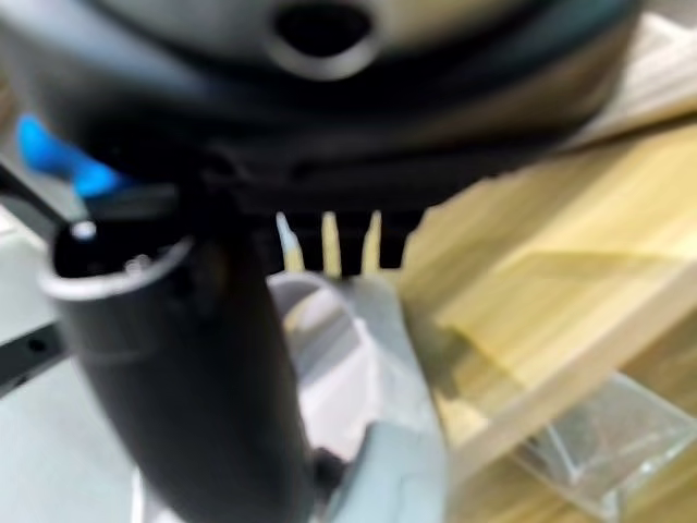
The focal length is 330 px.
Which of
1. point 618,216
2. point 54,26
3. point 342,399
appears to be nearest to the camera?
point 54,26

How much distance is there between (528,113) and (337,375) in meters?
0.15

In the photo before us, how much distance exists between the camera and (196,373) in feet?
0.19

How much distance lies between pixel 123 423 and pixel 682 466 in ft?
0.45

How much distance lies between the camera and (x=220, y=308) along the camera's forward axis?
0.06 meters

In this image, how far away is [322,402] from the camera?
170mm

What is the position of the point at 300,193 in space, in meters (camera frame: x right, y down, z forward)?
(-0.009, -0.015, 0.063)

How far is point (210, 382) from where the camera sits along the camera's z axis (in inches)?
2.35

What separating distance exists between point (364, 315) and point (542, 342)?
5.9cm

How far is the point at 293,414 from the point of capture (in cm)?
8.1

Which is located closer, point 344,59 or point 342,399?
point 344,59

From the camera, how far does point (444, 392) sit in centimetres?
12.0

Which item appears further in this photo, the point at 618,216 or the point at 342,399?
the point at 342,399

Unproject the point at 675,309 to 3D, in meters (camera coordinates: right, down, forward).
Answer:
(0.083, 0.010, 0.083)

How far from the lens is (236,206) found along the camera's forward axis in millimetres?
64

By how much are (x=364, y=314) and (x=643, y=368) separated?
0.09 meters

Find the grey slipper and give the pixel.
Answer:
(349,371)

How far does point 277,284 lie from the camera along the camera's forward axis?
6.23 inches
